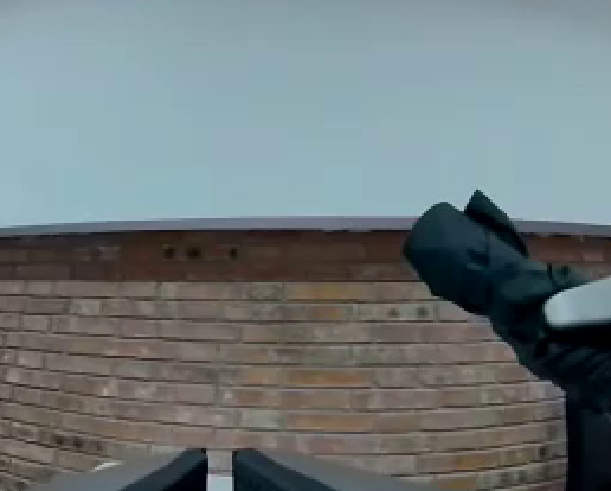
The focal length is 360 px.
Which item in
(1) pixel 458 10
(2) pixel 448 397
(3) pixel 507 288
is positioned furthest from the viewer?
(1) pixel 458 10

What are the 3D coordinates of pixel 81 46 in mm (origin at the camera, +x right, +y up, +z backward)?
(-768, 755, -1052)

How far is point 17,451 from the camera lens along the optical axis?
0.738 meters

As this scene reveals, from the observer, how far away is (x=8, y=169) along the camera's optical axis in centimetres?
88.0

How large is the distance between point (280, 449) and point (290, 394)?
0.146 m

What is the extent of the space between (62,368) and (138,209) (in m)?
0.531

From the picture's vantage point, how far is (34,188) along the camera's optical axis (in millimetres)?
867

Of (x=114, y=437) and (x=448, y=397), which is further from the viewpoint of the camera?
(x=448, y=397)

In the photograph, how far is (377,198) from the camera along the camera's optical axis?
0.950m

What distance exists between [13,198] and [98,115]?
1.233ft

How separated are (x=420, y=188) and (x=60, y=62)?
4.160ft

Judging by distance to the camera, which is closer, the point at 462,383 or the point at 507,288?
the point at 507,288

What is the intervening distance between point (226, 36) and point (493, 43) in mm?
934

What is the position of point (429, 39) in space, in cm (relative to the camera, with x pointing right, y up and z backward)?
(44.3, 69.3, -116.0)

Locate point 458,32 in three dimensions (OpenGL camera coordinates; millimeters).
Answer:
(564, 746, -1190)

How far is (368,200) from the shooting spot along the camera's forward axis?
94.5 centimetres

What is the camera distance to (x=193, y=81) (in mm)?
1021

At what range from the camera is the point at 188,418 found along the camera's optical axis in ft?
2.771

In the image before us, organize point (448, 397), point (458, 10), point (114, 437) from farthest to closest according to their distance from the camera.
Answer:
point (458, 10) > point (448, 397) > point (114, 437)

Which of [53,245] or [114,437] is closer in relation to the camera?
[114,437]

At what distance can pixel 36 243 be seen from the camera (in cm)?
95.6

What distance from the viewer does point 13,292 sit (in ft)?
2.940

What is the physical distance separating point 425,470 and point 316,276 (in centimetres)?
60.5
